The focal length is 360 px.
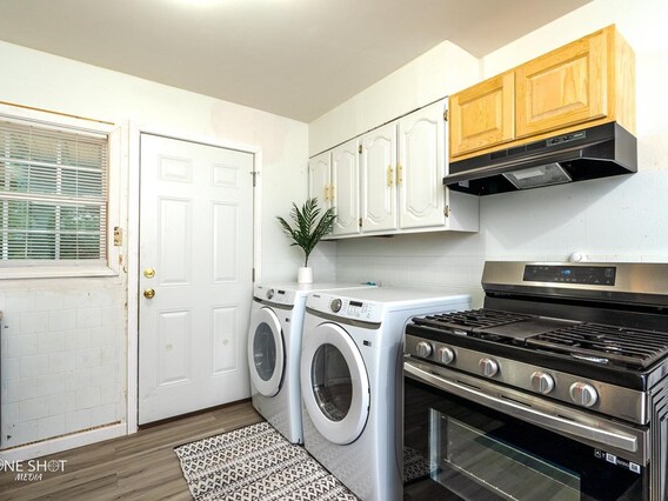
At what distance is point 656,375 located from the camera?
2.95ft

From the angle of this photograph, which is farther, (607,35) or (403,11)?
(403,11)

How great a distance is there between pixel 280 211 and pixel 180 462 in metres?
1.93

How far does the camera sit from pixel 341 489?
1.82 metres

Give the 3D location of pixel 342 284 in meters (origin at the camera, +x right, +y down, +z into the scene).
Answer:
(0.08, 0.28, 2.93)

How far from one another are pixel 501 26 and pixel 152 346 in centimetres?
295

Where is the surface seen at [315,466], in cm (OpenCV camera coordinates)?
(-10, 122, 202)

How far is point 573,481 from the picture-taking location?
96cm

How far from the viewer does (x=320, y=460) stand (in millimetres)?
2018

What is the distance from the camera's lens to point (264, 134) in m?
3.07

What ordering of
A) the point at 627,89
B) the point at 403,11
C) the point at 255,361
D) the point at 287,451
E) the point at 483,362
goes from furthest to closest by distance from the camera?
the point at 255,361 > the point at 287,451 > the point at 403,11 > the point at 627,89 > the point at 483,362

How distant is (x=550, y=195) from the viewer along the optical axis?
1796mm

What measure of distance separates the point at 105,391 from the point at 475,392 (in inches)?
93.5

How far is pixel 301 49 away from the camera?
2151 mm

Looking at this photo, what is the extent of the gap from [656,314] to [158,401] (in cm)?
291

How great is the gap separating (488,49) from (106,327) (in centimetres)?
298

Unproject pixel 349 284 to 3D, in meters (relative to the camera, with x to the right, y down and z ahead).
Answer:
(0.14, 0.28, 2.97)

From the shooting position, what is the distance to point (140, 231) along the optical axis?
8.29ft

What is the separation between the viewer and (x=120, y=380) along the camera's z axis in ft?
8.06

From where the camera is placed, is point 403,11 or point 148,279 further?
point 148,279

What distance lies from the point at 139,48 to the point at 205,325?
1886 millimetres

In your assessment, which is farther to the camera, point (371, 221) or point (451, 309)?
point (371, 221)

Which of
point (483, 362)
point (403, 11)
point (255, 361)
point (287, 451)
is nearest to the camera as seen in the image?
point (483, 362)
